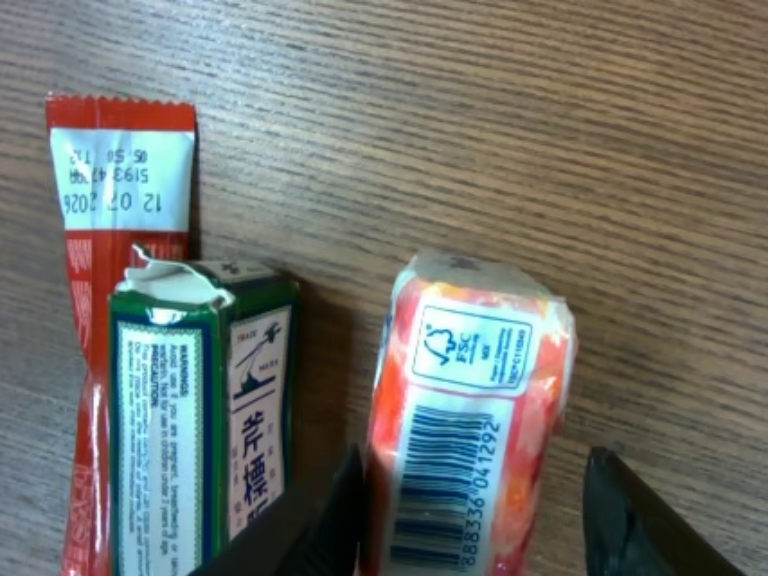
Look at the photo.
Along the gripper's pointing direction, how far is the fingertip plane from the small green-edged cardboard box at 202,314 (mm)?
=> About 25 millimeters
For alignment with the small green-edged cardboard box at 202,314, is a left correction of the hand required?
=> Yes
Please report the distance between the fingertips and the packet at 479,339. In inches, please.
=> About 1.2 inches
